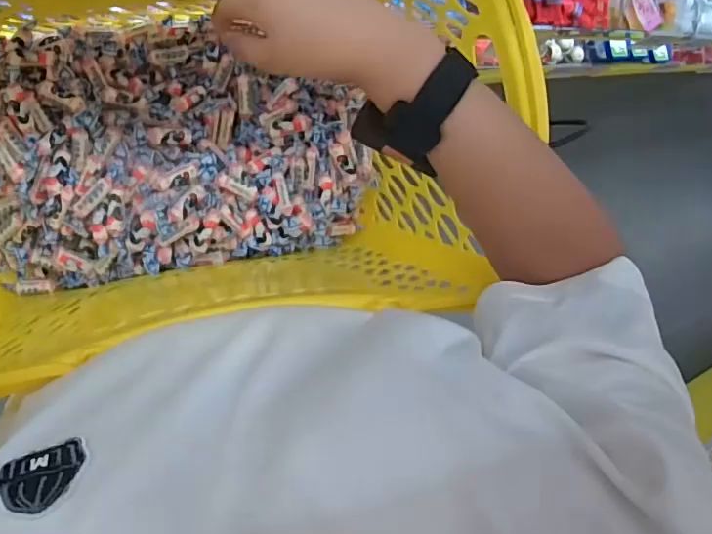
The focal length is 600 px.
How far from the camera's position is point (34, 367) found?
1.024 ft

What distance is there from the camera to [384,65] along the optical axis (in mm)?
353

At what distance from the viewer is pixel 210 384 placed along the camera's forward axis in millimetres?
253

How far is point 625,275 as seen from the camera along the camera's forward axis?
13.52 inches

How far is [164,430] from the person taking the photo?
21.9cm

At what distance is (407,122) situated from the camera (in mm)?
367
